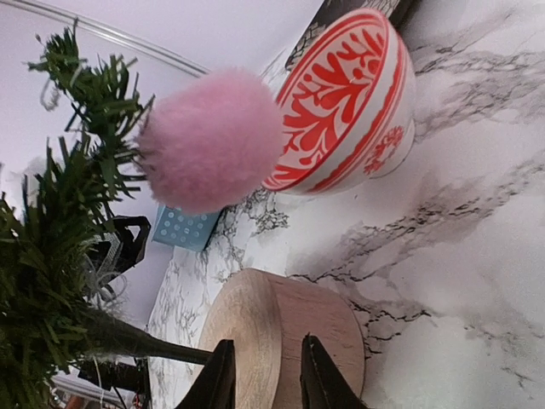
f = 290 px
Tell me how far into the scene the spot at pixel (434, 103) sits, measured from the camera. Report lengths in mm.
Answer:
142
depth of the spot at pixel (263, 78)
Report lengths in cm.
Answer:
55.4
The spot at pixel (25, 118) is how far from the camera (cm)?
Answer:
60.0
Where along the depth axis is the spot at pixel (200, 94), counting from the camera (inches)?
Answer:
3.9
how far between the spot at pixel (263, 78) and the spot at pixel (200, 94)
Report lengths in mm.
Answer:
502
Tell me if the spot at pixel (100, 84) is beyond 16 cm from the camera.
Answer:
No.
